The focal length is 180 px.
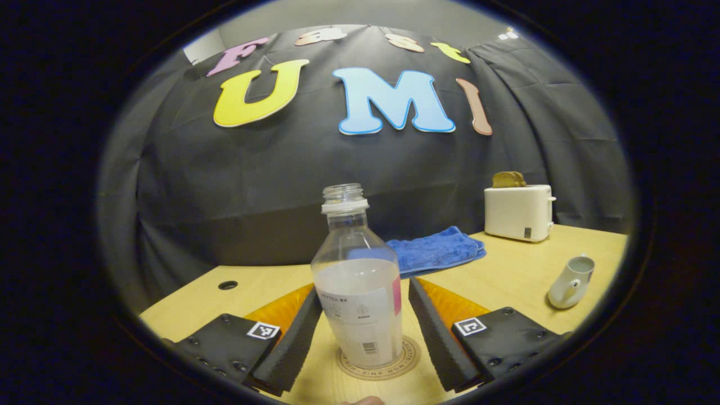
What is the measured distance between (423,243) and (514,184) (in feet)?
1.171

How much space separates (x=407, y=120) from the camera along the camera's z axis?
48.5cm

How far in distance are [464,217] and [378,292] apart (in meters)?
0.559

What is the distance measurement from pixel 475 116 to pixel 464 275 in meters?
0.664

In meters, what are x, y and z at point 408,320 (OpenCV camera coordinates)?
(0.072, 0.193, 0.210)

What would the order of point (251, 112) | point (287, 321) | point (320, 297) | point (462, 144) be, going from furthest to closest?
point (462, 144) → point (251, 112) → point (320, 297) → point (287, 321)

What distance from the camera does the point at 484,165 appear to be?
1.786 ft

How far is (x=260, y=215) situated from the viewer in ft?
1.472

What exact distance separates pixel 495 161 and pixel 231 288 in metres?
1.019

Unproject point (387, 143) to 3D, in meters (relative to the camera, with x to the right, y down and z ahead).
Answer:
(0.079, -0.202, 0.482)

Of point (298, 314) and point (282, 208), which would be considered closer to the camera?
point (298, 314)

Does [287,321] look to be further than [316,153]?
No

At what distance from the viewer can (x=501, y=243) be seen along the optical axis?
1.334 ft

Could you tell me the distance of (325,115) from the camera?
0.456m

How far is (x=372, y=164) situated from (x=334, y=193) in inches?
15.23

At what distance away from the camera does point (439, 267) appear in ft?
1.158

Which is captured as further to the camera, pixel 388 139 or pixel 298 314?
pixel 388 139

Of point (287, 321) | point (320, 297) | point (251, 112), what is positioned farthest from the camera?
point (251, 112)

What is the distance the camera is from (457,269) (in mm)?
345

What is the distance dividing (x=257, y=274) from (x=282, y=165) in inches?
14.32

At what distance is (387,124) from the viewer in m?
0.479

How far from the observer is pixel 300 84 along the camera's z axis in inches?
17.23

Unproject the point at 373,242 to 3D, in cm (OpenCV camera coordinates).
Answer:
(0.9, 2.7, 11.4)
